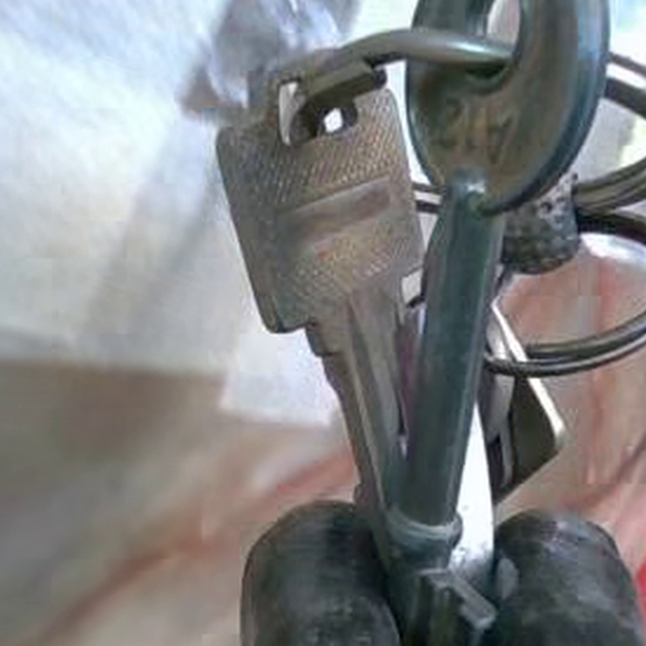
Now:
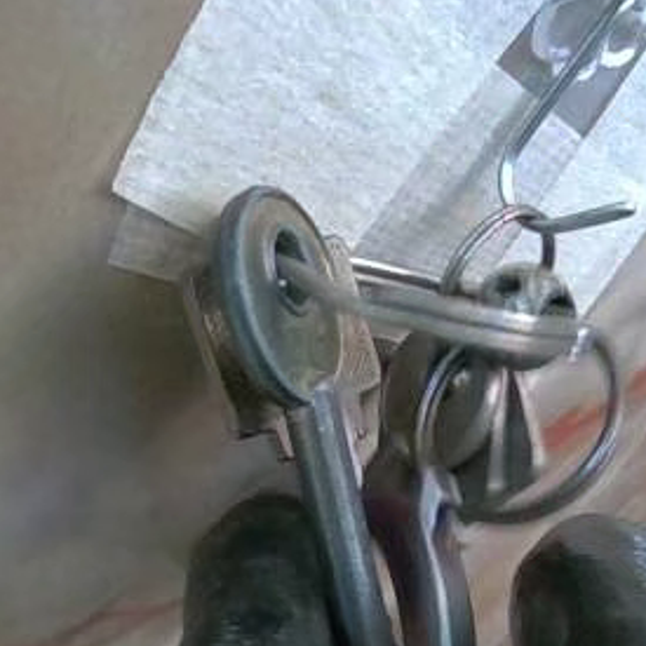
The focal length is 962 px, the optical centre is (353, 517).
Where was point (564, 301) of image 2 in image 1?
moved
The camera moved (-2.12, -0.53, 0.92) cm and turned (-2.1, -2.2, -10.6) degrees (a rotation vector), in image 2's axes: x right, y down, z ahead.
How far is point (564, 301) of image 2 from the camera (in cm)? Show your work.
Match in image 1: it moved, so can't triangulate
Depth by eye ≈ 10.3 cm
